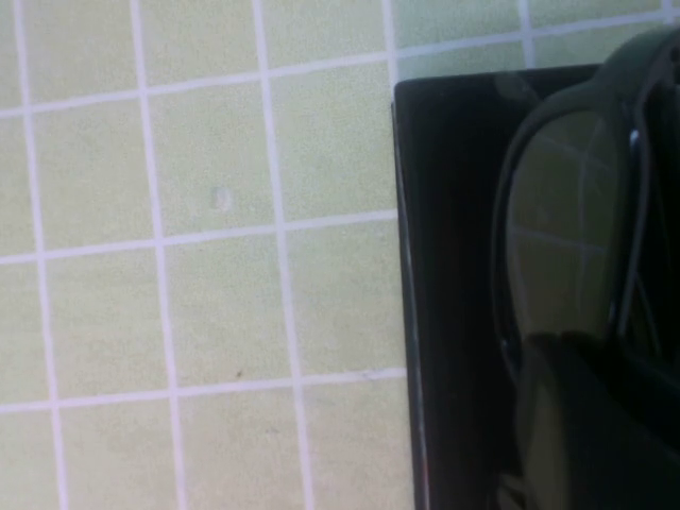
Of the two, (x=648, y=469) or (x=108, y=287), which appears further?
(x=108, y=287)

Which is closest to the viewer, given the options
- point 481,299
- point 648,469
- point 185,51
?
point 648,469

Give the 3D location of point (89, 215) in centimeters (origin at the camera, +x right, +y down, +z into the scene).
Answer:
(-8.6, -1.9, 22.6)

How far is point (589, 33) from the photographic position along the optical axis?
8.42 inches

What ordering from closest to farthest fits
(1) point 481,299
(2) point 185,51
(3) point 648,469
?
(3) point 648,469 < (1) point 481,299 < (2) point 185,51

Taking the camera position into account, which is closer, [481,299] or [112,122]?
[481,299]

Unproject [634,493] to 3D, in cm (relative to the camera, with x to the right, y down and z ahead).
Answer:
(2.8, 2.2, 6.2)

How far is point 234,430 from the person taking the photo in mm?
217

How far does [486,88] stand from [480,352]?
0.268 feet

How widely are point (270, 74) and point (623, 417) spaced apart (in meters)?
0.17

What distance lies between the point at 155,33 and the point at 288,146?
0.06 m

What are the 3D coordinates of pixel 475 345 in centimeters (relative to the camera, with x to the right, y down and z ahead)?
(4.1, 2.3, 19.4)

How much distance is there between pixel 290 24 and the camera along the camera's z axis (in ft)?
0.73

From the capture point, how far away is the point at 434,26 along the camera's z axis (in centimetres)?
21.9

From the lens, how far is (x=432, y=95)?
8.01 inches

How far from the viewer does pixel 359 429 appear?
0.21 m

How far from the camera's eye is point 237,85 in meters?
0.22

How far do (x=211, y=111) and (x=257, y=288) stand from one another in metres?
0.06

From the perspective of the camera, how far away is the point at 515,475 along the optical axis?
0.19 meters

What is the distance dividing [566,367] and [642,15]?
0.534 feet

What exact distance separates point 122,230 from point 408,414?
11.6 centimetres

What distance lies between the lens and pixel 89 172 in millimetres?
227
